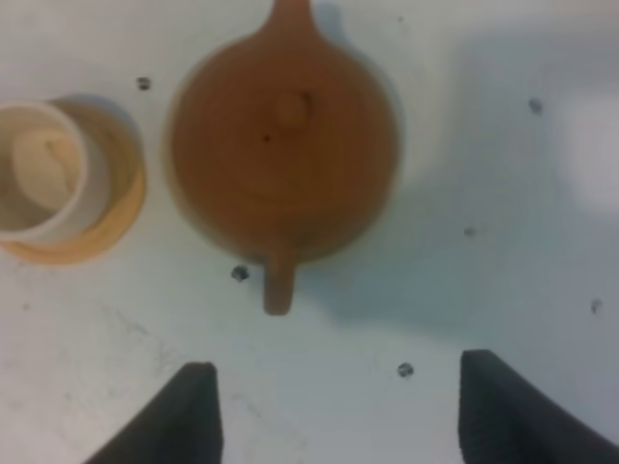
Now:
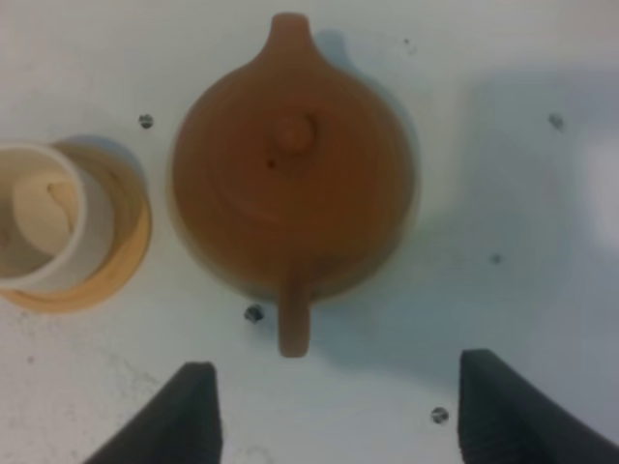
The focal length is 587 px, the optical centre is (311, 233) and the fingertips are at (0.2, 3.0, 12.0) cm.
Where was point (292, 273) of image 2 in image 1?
[282, 240]
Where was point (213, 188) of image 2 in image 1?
[213, 159]
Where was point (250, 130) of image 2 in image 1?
[250, 105]
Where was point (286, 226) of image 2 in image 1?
[280, 198]
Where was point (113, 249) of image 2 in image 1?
[109, 207]
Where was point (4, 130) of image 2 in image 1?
[4, 85]
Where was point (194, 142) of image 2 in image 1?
[196, 113]
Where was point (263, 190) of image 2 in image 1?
[260, 164]
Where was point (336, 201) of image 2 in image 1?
[328, 176]
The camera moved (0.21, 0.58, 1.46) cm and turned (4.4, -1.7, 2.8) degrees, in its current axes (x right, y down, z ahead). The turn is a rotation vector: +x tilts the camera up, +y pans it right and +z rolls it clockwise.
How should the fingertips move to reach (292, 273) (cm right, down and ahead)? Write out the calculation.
Same point in image 1: (282, 240)
Lens distortion: small
Without the rotation = (282, 240) rotated by (-4.4, 1.7, -2.8) degrees = (301, 286)
Disparity in y = 286 − 273 = 13 px
Pixels from centre = 286 − 233 = 53 px
Depth = (focal length × move down − pixels from centre × move ahead) / disparity = (587 × 0.58 − 53 × 1.46) / 13 = (340.46 − 77.38) / 13 = 263.08 / 13 = 20.2 cm
Right of the camera = (x − centre x) × depth / focal length = (292 − 311) × 20.2 / 587 = -0.7 cm
Down from the camera = (y − centre y) × depth / focal length = (273 − 233) × 20.2 / 587 = 1.4 cm
From the fingertips = (right, down, depth) − fingertips = (-0.7, 1.4, 20.2) − (0.2, 3.0, 12.0) = (-0.9, -1.6, 8.2) cm
Is that point where the fingertips would close? no
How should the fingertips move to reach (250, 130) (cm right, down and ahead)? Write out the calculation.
Same point in image 1: (250, 105)
Lens distortion: small
Without the rotation = (250, 105) rotated by (-4.4, 1.7, -2.8) degrees = (263, 154)
Disparity in y = 154 − 130 = 24 px
Pixels from centre = 154 − 233 = -79 px
Depth = (focal length × move down − pixels from centre × move ahead) / disparity = (587 × 0.58 − (-79) × 1.46) / 24 = (340.46 − (-115.34)) / 24 = 455.8 / 24 = 19.0 cm
Right of the camera = (x − centre x) × depth / focal length = (250 − 311) × 19.0 / 587 = -2.0 cm
Down from the camera = (y − centre y) × depth / focal length = (130 − 233) × 19.0 / 587 = -3.3 cm
From the fingertips = (right, down, depth) − fingertips = (-2.0, -3.3, 19.0) − (0.2, 3.0, 12.0) = (-2.2, -6.3, 7.0) cm
Is that point where the fingertips would close? no
